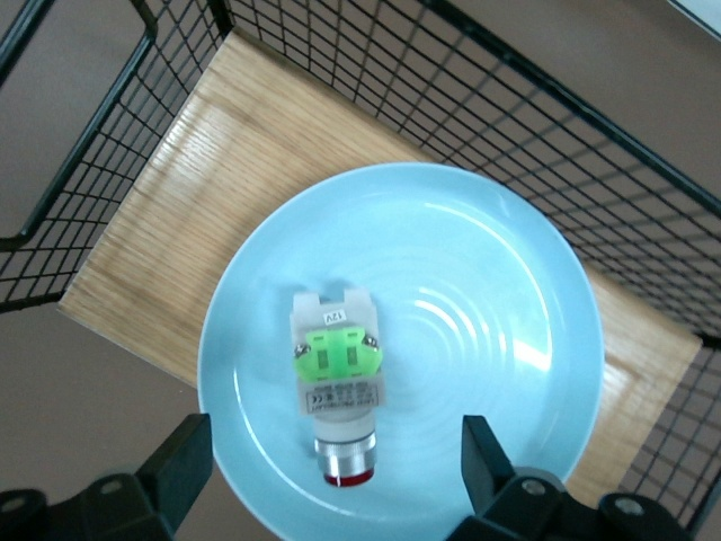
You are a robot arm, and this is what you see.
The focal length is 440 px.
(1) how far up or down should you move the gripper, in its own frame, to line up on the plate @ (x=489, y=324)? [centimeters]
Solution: Up by 3.5 cm.
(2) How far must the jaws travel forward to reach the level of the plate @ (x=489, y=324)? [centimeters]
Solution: About 4.8 cm.
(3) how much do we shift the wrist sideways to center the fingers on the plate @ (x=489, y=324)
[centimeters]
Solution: Right by 7.0 cm.
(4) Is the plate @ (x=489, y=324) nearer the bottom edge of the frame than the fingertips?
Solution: No.
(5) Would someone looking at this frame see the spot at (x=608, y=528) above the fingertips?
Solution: No.
